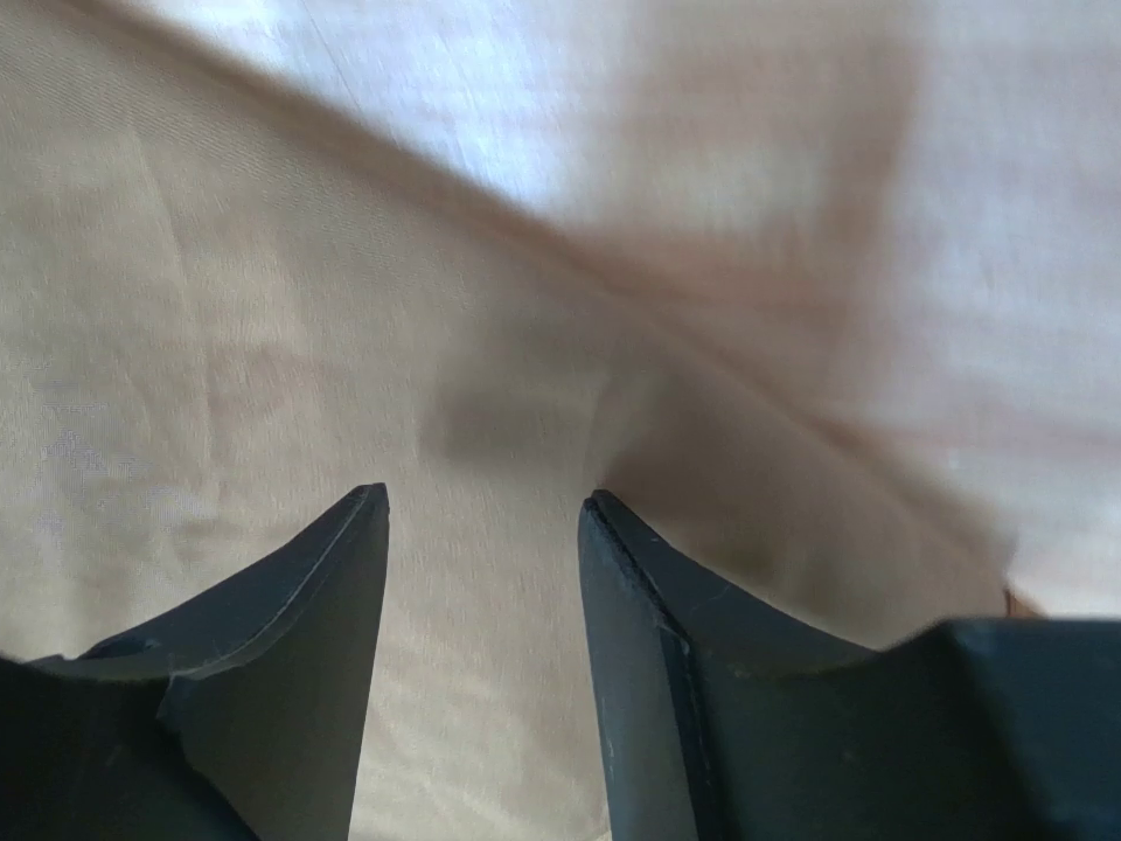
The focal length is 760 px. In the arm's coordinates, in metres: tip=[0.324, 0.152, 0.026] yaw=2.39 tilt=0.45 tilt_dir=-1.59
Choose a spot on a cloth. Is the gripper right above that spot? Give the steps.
Cloth: pixel (183, 368)
Spot straight below the gripper: (498, 469)
Error right in the picture ≈ -0.076 m
Error up in the picture ≈ 0.012 m
Picture right, in the arm's axes = (cos(yaw), sin(yaw)) = (cos(2.39), sin(2.39)) = (-0.731, 0.683)
Picture up, in the arm's axes = (-sin(yaw), cos(yaw)) = (-0.683, -0.731)
Move = error right × picture right + error up × picture up = -0.076 × (-0.731, 0.683) + 0.012 × (-0.683, -0.731) = (0.047, -0.061) m
Goal = tip + move = (0.324, 0.152) + (0.047, -0.061) = (0.371, 0.091) m
Length of the move = √(0.047² + (-0.061)²) = 0.077 m
Lined up (within 0.02 m)? 0.077 ≥ 0.02, so no
